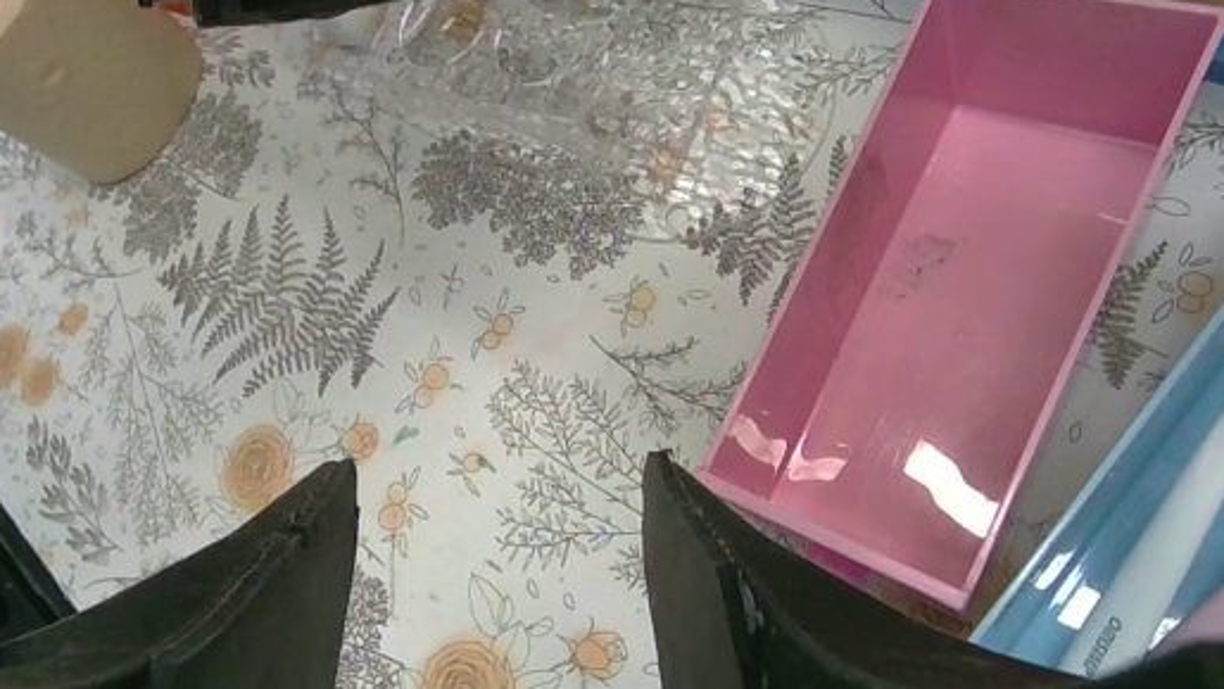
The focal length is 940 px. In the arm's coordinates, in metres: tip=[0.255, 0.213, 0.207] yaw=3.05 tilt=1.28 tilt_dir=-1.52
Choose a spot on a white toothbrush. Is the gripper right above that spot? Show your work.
White toothbrush: at (1115, 635)
Spot straight below the gripper: (765, 609)
Offset right in the picture ≈ 0.097 m
Offset up in the picture ≈ -0.015 m
Picture right, in the arm's axes = (cos(yaw), sin(yaw)) = (cos(3.05), sin(3.05)) = (-0.996, 0.091)
Picture up, in the arm's axes = (-sin(yaw), cos(yaw)) = (-0.091, -0.996)
Move = offset right × picture right + offset up × picture up = 0.097 × (-0.996, 0.091) + (-0.015) × (-0.091, -0.996) = (-0.095, 0.024) m
Goal = tip + move = (0.255, 0.213) + (-0.095, 0.024) = (0.160, 0.237) m
Distance to move = √((-0.095)² + 0.024²) = 0.098 m
Lined up (within 0.02 m)? 0.098 ≥ 0.02, so no
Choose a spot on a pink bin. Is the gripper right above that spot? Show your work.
Pink bin: at (899, 393)
Spot straight below the gripper: (765, 609)
Offset right in the picture ≈ 0.052 m
Offset up in the picture ≈ 0.066 m
Picture right, in the arm's axes = (cos(yaw), sin(yaw)) = (cos(3.05), sin(3.05)) = (-0.996, 0.091)
Picture up, in the arm's axes = (-sin(yaw), cos(yaw)) = (-0.091, -0.996)
Move = offset right × picture right + offset up × picture up = 0.052 × (-0.996, 0.091) + 0.066 × (-0.091, -0.996) = (-0.058, -0.061) m
Goal = tip + move = (0.255, 0.213) + (-0.058, -0.061) = (0.197, 0.152) m
Distance to move = √((-0.058)² + (-0.061)²) = 0.084 m
Lined up (within 0.02 m)? 0.084 ≥ 0.02, so no
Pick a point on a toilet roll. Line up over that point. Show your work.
Toilet roll: at (22, 32)
Spot straight below the gripper: (765, 609)
Offset right in the picture ≈ -0.300 m
Offset up in the picture ≈ 0.273 m
Picture right, in the arm's axes = (cos(yaw), sin(yaw)) = (cos(3.05), sin(3.05)) = (-0.996, 0.091)
Picture up, in the arm's axes = (-sin(yaw), cos(yaw)) = (-0.091, -0.996)
Move = offset right × picture right + offset up × picture up = -0.300 × (-0.996, 0.091) + 0.273 × (-0.091, -0.996) = (0.274, -0.299) m
Goal = tip + move = (0.255, 0.213) + (0.274, -0.299) = (0.529, -0.086) m
Distance to move = √(0.274² + (-0.299)²) = 0.406 m
Lined up before moving (within 0.02 m)? 0.406 ≥ 0.02, so no
